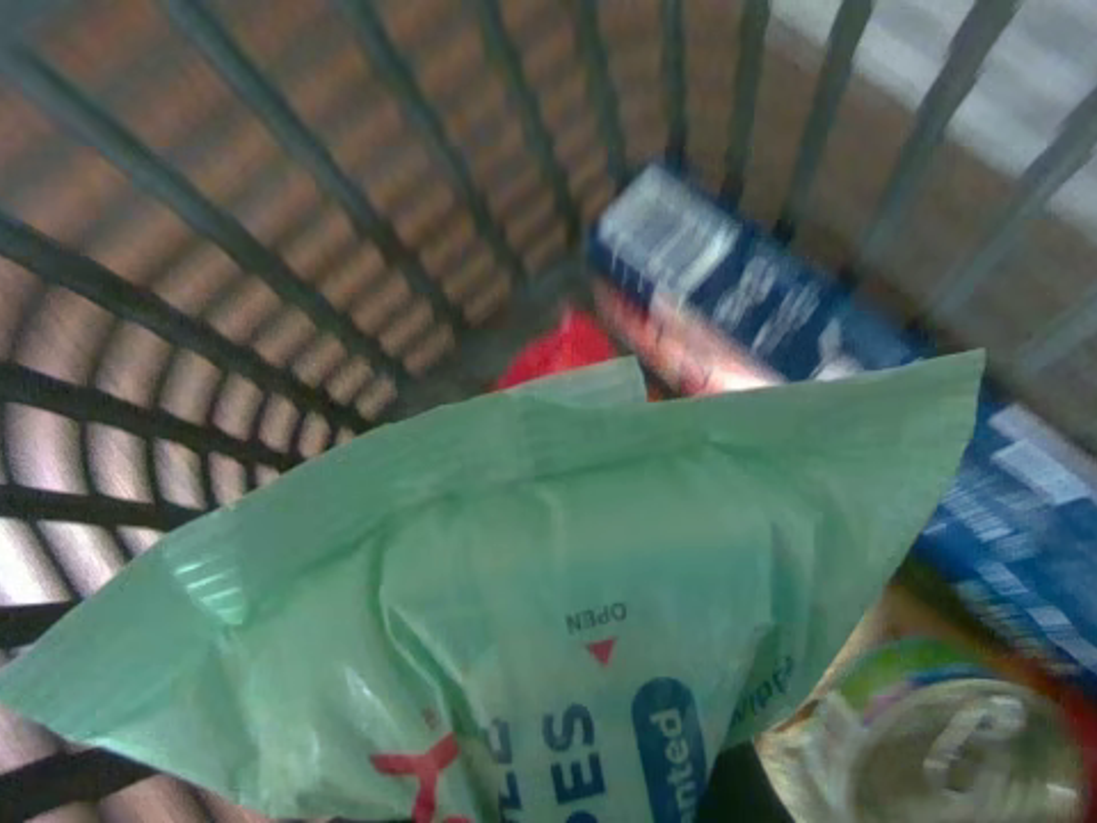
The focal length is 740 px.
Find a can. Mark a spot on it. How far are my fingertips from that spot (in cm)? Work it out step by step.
Where the fingertips would meet: at (599, 681), depth: about 9.5 cm
Can: at (965, 755), depth: about 22.7 cm
Forward = object depth - fingertip depth = 22.7 - 9.5 = 13.2 cm
Right of the fingertips: about 11.3 cm
Down from the fingertips: about 7.2 cm
Total distance = sqrt(forward^2 + right^2 + down^2) = sqrt(13.2^2 + 11.3^2 + 7.2^2) = 18.8 cm
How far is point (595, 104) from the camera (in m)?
0.286
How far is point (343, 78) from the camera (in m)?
0.214
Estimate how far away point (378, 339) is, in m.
0.302
